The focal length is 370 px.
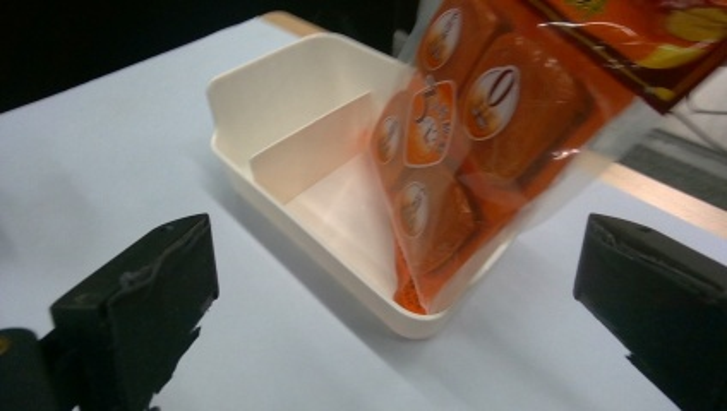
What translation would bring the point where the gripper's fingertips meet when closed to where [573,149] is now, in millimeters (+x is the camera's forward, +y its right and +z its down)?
(43, 79, -32)

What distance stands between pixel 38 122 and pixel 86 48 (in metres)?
0.646

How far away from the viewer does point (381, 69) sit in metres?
0.305

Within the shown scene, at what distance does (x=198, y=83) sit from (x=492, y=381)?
43.3 cm

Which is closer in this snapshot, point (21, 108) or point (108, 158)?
point (108, 158)

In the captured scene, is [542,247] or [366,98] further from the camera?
[366,98]

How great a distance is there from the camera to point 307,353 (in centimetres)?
23.5

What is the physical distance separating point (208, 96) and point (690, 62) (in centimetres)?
27.3

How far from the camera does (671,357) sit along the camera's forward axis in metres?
0.065

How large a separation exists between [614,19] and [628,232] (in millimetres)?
105

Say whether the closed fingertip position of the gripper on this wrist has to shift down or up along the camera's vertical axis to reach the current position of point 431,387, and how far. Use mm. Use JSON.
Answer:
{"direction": "down", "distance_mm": 100}

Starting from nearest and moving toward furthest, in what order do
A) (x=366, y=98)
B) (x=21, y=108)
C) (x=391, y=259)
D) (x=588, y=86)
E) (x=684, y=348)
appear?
(x=684, y=348) < (x=588, y=86) < (x=391, y=259) < (x=366, y=98) < (x=21, y=108)

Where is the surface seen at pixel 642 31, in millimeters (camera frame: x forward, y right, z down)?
(129, 98, -61)

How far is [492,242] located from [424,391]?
0.328 ft

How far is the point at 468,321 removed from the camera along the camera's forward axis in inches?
9.70

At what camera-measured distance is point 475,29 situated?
0.198 metres

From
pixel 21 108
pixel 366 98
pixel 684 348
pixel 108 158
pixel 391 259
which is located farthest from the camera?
pixel 21 108

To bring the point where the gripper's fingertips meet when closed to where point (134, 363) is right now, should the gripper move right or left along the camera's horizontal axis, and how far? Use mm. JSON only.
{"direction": "left", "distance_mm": 46}

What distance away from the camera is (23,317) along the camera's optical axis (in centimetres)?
25.9

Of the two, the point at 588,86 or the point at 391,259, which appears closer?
the point at 588,86

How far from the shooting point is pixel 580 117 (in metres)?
0.148

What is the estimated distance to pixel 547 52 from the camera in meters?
0.156

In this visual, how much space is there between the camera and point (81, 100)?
42.4 cm

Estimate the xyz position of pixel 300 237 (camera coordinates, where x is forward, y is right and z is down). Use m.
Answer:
(0.255, -0.042, 0.021)

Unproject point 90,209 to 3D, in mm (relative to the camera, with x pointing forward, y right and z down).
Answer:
(320, -235, 3)

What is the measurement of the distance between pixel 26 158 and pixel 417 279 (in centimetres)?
39.7

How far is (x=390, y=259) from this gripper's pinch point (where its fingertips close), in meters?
0.169
